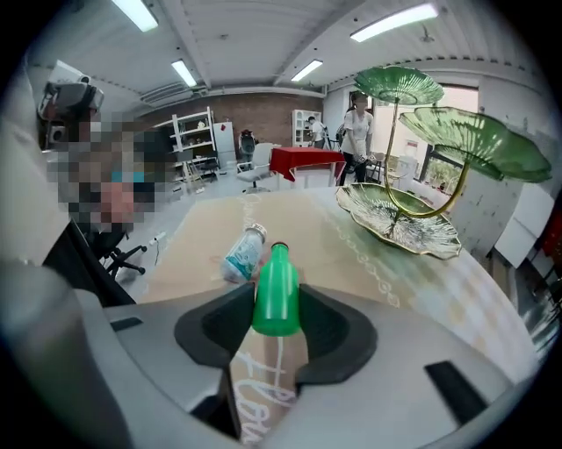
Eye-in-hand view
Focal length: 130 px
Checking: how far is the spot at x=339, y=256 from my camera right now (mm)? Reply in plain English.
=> The estimated depth of the spot at x=339, y=256 from the camera is 177mm.
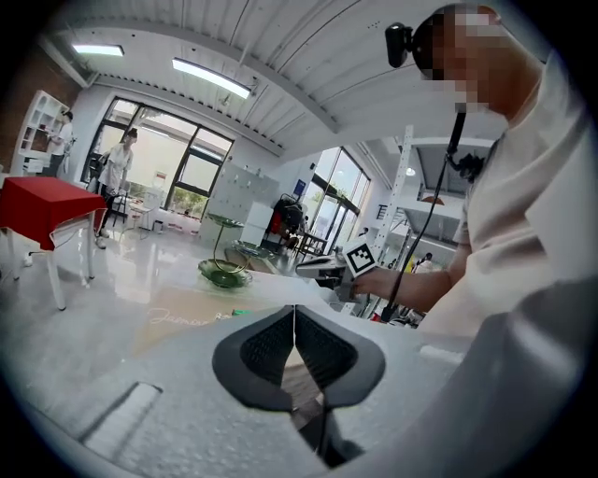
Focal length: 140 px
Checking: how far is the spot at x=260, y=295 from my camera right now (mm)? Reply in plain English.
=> The estimated depth of the spot at x=260, y=295 from the camera is 610mm.
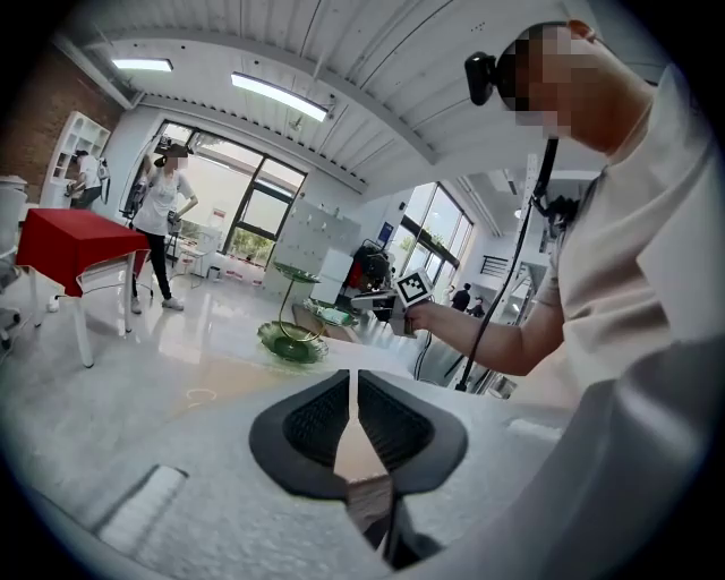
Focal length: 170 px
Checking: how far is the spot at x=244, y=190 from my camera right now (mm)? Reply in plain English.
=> The estimated depth of the spot at x=244, y=190 from the camera is 2709mm.
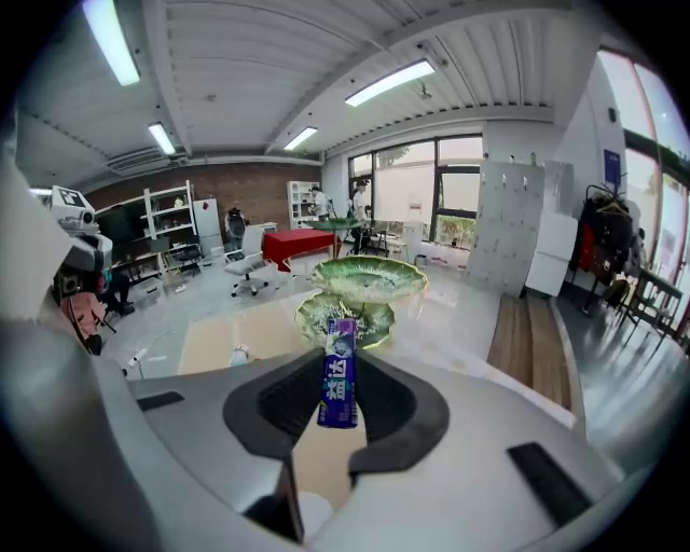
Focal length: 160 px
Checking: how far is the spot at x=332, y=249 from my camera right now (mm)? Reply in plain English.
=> The estimated depth of the spot at x=332, y=249 from the camera is 1797mm.
